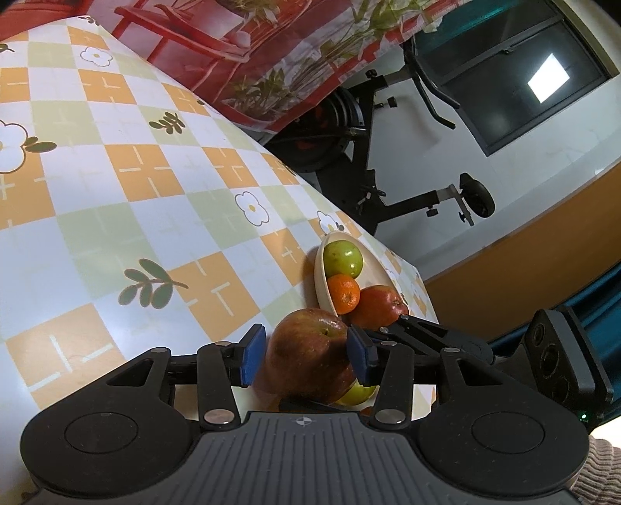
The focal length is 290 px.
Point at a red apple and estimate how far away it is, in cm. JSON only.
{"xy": [380, 305], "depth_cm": 27.1}
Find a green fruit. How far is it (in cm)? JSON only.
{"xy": [341, 256], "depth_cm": 28.3}
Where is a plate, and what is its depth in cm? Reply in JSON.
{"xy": [373, 274], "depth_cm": 40.0}
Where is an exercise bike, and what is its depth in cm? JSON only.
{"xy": [313, 144], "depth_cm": 128.5}
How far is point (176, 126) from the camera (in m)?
0.24
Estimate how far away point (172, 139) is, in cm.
23.0
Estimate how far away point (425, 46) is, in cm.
126.0
